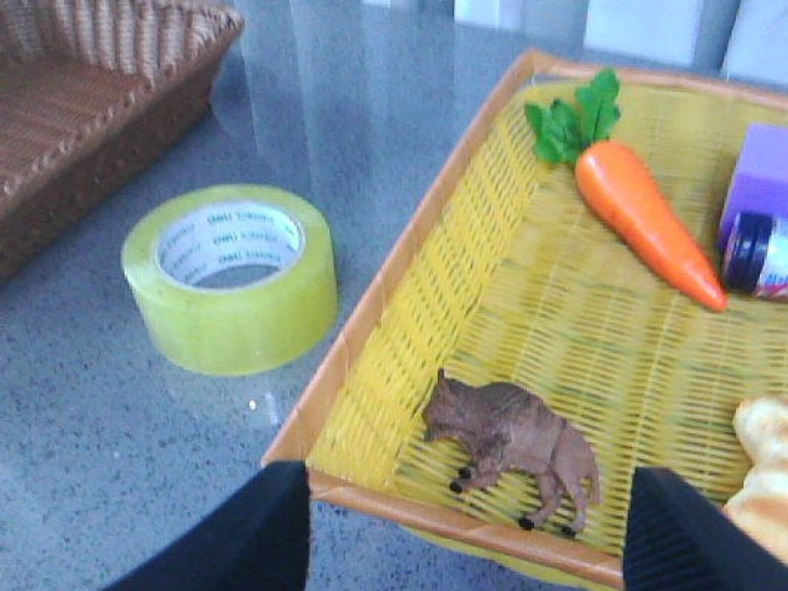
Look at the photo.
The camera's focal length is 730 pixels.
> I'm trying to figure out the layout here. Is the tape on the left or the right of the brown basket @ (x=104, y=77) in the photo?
Right
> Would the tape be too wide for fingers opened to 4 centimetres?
Yes
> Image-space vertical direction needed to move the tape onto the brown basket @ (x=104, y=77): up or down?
Up
